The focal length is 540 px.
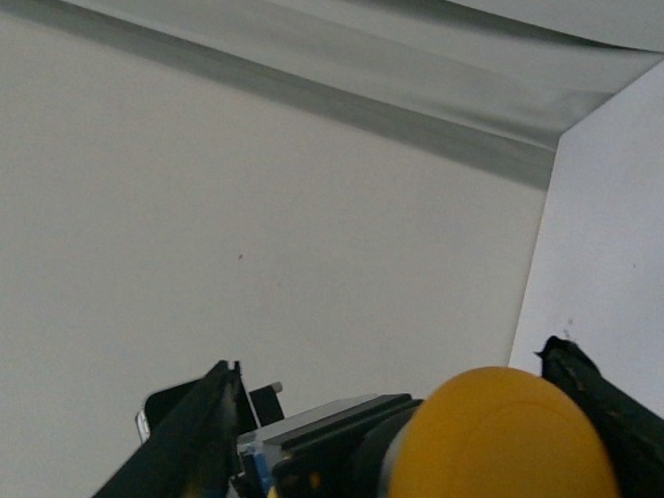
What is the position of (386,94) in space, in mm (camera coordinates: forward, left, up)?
(813, -83, 235)

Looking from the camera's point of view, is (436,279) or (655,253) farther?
(436,279)

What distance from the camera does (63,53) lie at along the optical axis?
31.74 inches

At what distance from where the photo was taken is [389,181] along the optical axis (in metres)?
0.82

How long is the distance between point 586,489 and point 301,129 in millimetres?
780

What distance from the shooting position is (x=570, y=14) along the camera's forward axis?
1.801 ft

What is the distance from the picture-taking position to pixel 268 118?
0.82 meters

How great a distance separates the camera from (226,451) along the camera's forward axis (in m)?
0.10

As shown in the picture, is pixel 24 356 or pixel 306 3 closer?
pixel 306 3

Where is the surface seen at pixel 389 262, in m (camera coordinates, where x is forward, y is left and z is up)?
(0.808, -0.086, -0.020)

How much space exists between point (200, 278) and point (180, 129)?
0.753 ft

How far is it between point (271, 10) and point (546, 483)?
2.247ft

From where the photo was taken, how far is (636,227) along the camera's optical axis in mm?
570

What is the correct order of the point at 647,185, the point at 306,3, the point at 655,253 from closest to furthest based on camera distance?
the point at 655,253, the point at 647,185, the point at 306,3

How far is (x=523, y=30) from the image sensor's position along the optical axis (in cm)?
58.6

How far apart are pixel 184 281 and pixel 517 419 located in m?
0.76

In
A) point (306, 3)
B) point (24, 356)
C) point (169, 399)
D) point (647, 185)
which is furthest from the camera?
point (24, 356)

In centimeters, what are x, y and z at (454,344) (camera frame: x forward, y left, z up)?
(80.1, -18.2, -14.2)

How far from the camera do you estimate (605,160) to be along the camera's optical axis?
2.213 ft

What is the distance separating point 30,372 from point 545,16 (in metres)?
0.82

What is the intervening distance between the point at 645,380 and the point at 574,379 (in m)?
0.48

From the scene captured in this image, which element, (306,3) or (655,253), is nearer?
(655,253)

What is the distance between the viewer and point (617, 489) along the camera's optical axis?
0.08m
